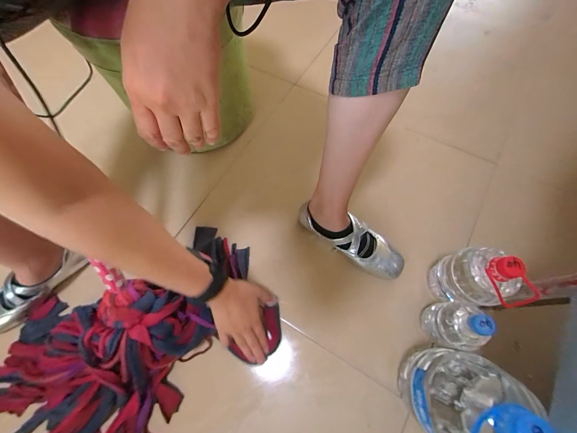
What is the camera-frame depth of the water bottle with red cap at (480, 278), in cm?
48.9
